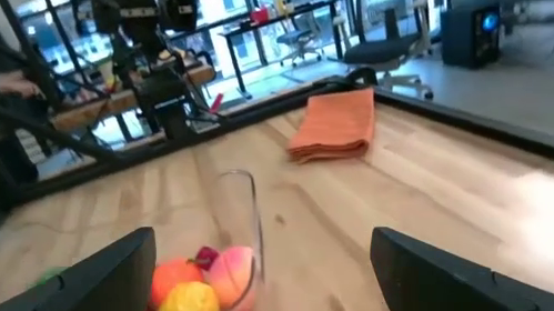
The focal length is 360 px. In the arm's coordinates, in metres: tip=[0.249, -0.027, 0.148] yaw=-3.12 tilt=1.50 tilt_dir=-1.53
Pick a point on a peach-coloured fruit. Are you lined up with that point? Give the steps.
Peach-coloured fruit: at (230, 272)
Where the gripper would land, going straight down: below the picture
Gap right in the picture ≈ -0.055 m
Gap up in the picture ≈ 0.143 m
Picture right, in the arm's axes = (cos(yaw), sin(yaw)) = (cos(-3.12), sin(-3.12)) = (-1.000, -0.022)
Picture up, in the arm's axes = (-sin(yaw), cos(yaw)) = (0.022, -1.000)
Move = gap right × picture right + gap up × picture up = -0.055 × (-1.000, -0.022) + 0.143 × (0.022, -1.000) = (0.058, -0.142) m
Target = tip + move = (0.249, -0.027) + (0.058, -0.142) = (0.307, -0.169) m
Distance to move = √(0.058² + (-0.142)²) = 0.153 m
Lined up (within 0.02 m)? 0.153 ≥ 0.02, so no
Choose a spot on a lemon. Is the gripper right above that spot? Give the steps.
Lemon: at (190, 304)
Where the gripper would land, going straight down: below the picture
Gap right in the picture ≈ -0.085 m
Gap up in the picture ≈ 0.113 m
Picture right, in the arm's axes = (cos(yaw), sin(yaw)) = (cos(-3.12), sin(-3.12)) = (-1.000, -0.022)
Picture up, in the arm's axes = (-sin(yaw), cos(yaw)) = (0.022, -1.000)
Move = gap right × picture right + gap up × picture up = -0.085 × (-1.000, -0.022) + 0.113 × (0.022, -1.000) = (0.087, -0.111) m
Target = tip + move = (0.249, -0.027) + (0.087, -0.111) = (0.336, -0.138) m
Distance to move = √(0.087² + (-0.111)²) = 0.141 m
Lined up (within 0.02 m)? 0.141 ≥ 0.02, so no
